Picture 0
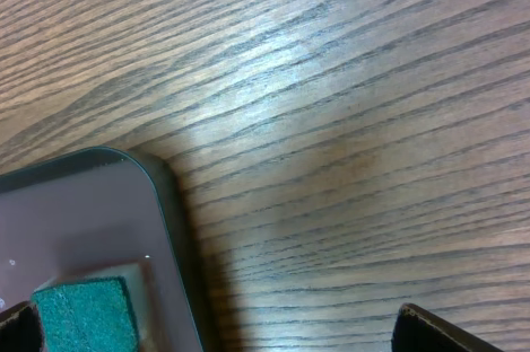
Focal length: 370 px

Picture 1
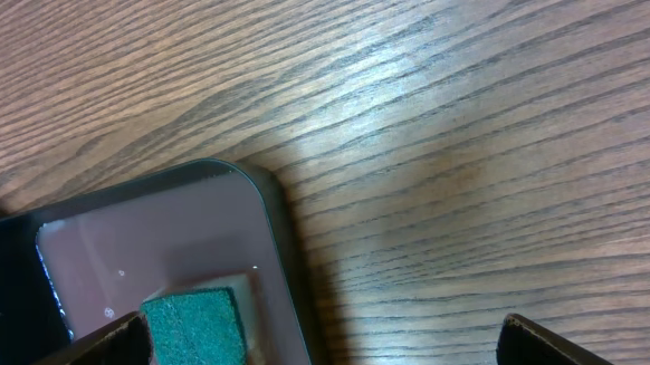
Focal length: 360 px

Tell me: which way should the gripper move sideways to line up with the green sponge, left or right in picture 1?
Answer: left
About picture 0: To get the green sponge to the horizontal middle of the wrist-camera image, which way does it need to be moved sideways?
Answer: right
